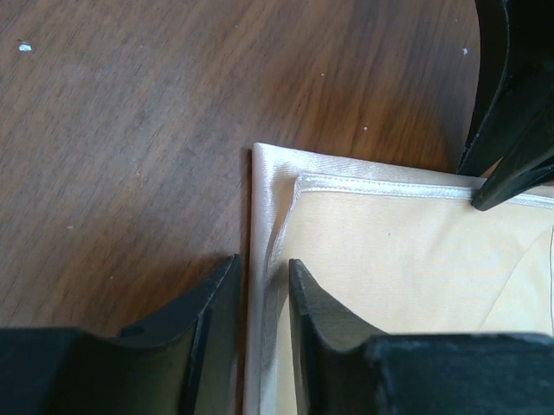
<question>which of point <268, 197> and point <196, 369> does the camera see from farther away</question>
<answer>point <268, 197></answer>
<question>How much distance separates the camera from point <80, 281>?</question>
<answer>12.9 centimetres</answer>
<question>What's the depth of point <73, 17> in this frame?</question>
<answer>13.1 centimetres</answer>
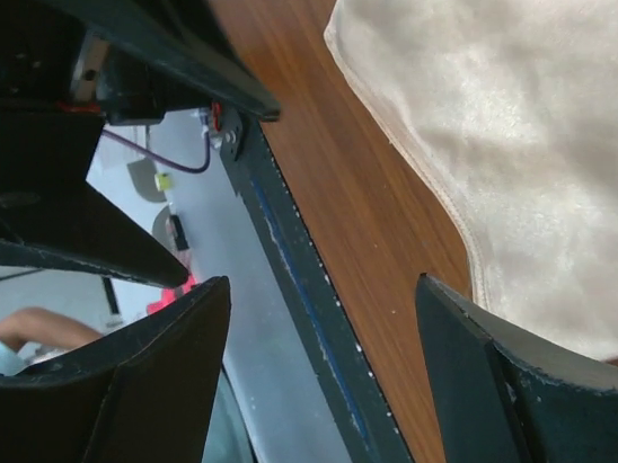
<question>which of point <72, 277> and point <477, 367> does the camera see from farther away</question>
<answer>point <72, 277></answer>
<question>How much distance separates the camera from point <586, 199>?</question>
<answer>16.9 centimetres</answer>
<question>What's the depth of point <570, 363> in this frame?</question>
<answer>7.4 centimetres</answer>
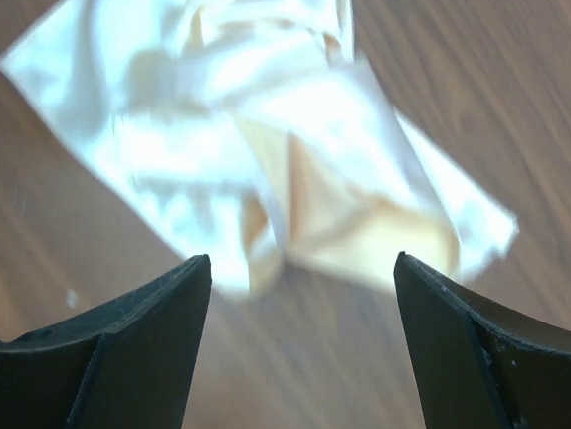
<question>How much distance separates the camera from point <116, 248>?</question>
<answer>29.0 centimetres</answer>
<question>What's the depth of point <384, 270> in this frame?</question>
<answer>28.0 centimetres</answer>
